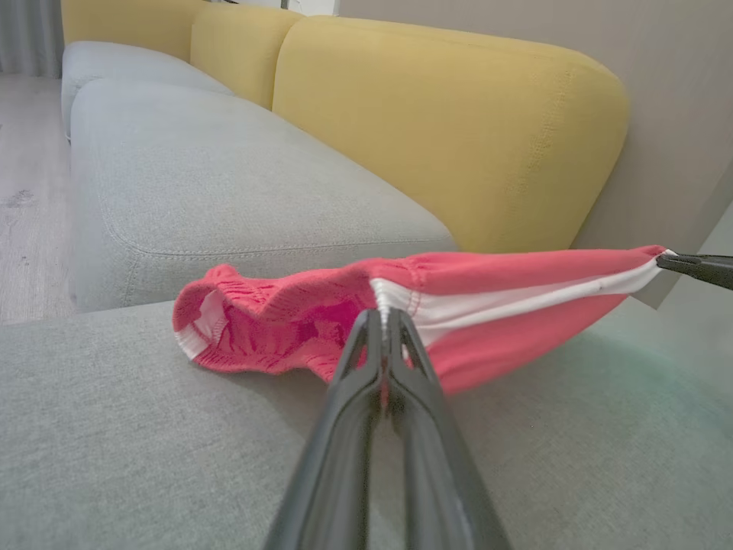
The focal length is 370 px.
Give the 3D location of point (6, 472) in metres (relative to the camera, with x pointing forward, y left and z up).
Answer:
(0.146, 0.147, -0.081)

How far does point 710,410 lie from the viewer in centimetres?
29.9

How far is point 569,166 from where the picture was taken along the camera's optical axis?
0.667 meters

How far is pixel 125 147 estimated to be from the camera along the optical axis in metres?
0.621

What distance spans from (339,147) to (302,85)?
32.3cm

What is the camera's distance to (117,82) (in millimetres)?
1063

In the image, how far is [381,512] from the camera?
0.161 meters

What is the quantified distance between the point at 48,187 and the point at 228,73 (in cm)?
88.6

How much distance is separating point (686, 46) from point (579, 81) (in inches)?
11.54

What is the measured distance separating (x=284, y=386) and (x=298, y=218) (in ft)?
1.125

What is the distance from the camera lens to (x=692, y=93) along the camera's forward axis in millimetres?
677

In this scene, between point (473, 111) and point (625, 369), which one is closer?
point (625, 369)

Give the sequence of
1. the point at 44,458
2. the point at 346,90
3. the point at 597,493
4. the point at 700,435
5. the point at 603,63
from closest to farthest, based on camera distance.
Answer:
the point at 44,458 < the point at 597,493 < the point at 700,435 < the point at 603,63 < the point at 346,90

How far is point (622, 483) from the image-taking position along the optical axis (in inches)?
8.10

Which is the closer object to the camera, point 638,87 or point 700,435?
point 700,435

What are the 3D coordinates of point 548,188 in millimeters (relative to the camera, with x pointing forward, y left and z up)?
(675, -333, 159)

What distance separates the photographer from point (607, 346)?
353 mm

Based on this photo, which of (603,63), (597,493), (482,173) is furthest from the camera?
(603,63)

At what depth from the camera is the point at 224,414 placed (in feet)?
0.635

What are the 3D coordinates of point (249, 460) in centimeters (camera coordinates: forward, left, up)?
(17.3, 5.5, -8.7)

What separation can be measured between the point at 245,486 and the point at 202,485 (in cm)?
1.8

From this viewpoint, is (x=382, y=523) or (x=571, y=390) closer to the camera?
(x=382, y=523)

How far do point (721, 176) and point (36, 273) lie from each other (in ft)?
4.645
